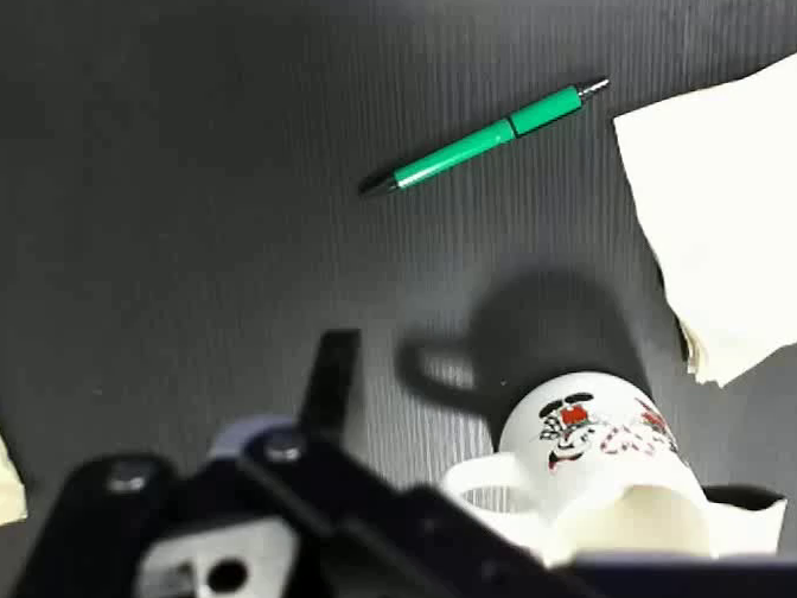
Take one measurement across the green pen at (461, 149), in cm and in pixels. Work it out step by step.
Physical size ≈ 13.7 cm
Opposite edges: (363, 195), (608, 82)
Apparent size = √((608 - 363)² + (195 - 82)²) = 270 px
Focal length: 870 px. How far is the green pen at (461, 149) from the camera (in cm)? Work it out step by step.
Distance = focal length · physical size / apparent size = 870 · 13.7 / 270 = 44.1 cm
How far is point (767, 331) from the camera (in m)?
0.494
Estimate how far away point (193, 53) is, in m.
0.421
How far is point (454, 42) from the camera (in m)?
0.430
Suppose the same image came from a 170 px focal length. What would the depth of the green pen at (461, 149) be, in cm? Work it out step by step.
Distance = focal length · physical size / apparent size = 170 · 13.7 / 270 = 8.6 cm
